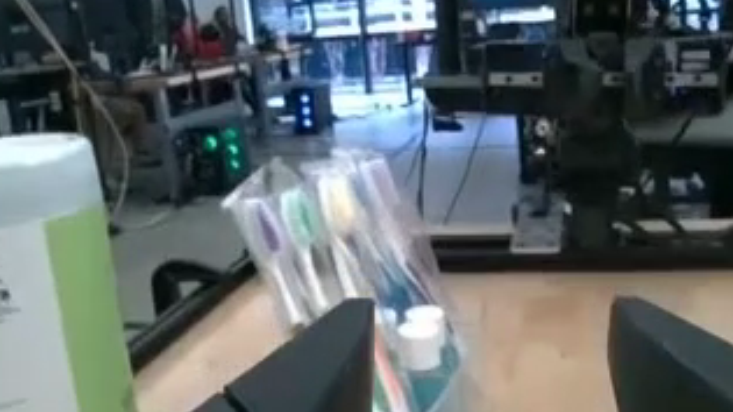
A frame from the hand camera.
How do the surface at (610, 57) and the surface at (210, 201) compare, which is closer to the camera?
The surface at (610, 57)

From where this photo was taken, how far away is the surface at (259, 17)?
5.38m

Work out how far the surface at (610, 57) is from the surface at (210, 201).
4.60m

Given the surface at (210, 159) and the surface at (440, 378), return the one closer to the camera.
The surface at (440, 378)

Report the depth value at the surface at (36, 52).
4.70m

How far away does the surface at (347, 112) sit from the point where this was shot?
5.31m

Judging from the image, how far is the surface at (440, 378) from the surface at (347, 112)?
4.98m

